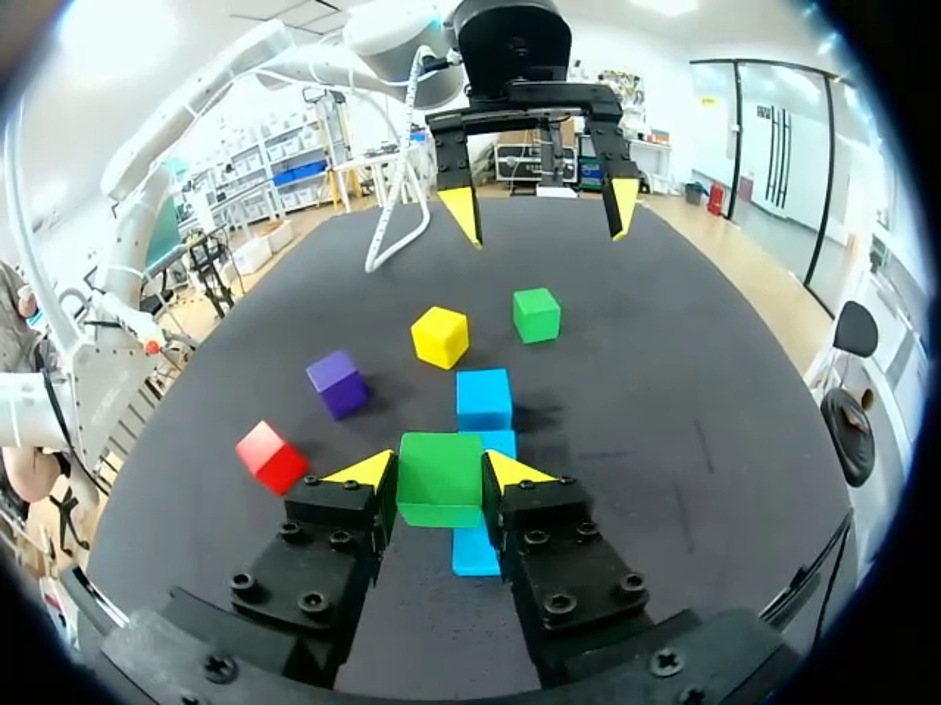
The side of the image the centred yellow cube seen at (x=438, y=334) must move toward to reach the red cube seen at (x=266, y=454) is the left.
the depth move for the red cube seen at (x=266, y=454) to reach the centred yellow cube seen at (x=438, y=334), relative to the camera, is farther
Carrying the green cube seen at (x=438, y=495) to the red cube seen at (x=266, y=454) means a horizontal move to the left in the frame.
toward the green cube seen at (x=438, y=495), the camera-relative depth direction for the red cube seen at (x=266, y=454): closer
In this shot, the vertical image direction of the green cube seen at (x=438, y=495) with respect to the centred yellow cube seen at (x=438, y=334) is down.
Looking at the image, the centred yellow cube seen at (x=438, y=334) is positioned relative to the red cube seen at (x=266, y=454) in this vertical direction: up.
